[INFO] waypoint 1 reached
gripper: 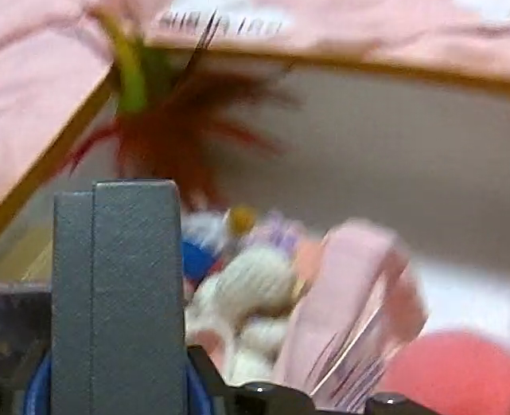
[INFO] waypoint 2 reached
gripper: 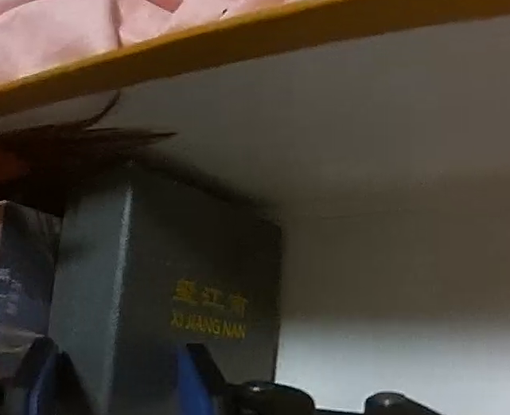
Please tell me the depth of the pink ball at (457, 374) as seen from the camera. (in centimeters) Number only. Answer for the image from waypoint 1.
23.2
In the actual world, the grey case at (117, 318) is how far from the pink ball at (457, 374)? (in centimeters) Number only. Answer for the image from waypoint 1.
16.5
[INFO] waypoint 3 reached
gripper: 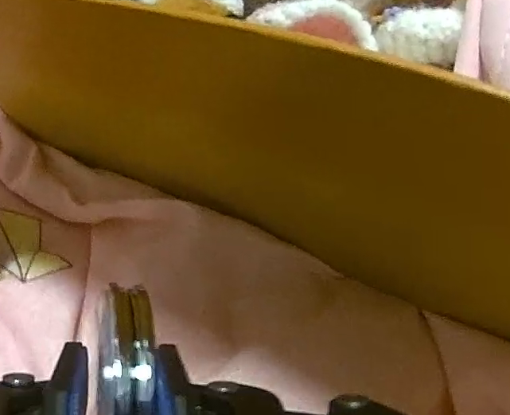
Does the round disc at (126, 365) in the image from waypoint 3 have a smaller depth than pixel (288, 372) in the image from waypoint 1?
Yes.
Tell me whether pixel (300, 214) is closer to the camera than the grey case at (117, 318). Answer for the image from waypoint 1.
No.
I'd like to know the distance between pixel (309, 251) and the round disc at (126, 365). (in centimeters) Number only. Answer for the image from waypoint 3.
9.9
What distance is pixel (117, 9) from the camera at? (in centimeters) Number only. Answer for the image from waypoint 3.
12.3
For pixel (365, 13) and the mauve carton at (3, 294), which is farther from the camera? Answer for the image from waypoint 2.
mauve carton at (3, 294)
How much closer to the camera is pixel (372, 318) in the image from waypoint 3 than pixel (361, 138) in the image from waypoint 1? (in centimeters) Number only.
19.1
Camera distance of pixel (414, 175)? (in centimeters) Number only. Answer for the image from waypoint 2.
16.9
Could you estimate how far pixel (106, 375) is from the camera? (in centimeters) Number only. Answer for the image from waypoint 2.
13.9
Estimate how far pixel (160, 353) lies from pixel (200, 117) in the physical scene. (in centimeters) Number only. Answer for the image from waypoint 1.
29.4
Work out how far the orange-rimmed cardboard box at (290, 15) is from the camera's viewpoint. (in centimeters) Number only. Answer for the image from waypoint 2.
10.3
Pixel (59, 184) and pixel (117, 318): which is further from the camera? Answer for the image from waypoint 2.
pixel (59, 184)
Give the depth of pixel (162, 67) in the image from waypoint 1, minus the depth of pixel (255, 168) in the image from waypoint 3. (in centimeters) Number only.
24.3
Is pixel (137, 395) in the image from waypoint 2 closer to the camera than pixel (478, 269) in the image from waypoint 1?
Yes.
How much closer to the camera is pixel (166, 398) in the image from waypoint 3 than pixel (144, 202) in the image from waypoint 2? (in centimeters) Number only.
5.6
